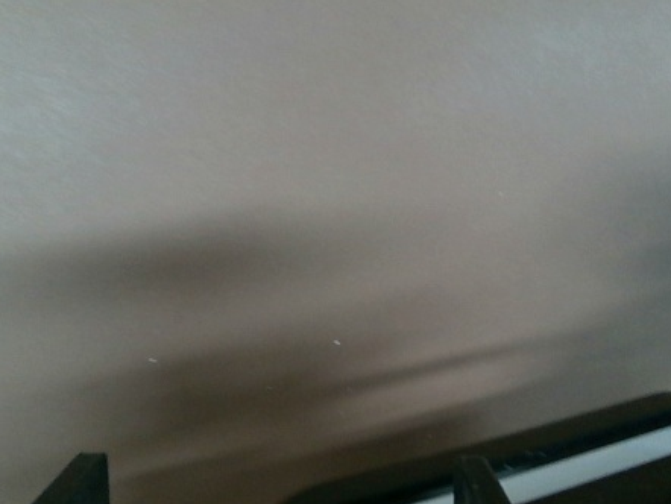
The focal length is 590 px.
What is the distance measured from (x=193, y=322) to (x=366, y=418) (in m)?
0.114

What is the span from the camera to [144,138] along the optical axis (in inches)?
10.38

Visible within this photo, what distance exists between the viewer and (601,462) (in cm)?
27.5

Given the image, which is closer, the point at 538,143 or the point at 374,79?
the point at 374,79

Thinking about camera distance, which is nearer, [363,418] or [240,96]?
[240,96]

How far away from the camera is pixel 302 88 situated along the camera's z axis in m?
0.288

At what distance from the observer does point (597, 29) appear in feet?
1.160

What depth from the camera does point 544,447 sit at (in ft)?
0.839

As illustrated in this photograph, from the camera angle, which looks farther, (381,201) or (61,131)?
(381,201)

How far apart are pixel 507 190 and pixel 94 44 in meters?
0.232

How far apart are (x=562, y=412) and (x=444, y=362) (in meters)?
0.103

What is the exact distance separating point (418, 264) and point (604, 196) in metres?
0.139

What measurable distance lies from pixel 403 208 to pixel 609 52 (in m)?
0.168

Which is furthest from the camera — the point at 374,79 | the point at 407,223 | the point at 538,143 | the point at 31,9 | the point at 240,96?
the point at 538,143

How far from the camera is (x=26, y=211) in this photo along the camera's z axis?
0.249 metres

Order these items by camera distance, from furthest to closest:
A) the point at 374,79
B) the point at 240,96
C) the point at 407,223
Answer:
the point at 407,223 > the point at 374,79 > the point at 240,96

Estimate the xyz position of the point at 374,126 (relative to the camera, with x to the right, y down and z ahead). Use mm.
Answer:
(20, -65, 306)

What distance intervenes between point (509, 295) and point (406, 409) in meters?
0.092

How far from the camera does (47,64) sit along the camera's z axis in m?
0.244

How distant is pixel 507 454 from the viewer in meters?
0.250

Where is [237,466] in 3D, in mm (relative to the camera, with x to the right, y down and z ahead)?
(-51, 112, 305)

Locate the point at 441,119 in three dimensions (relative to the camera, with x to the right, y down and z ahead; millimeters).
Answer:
(57, -72, 321)

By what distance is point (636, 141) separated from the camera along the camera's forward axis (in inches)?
14.89
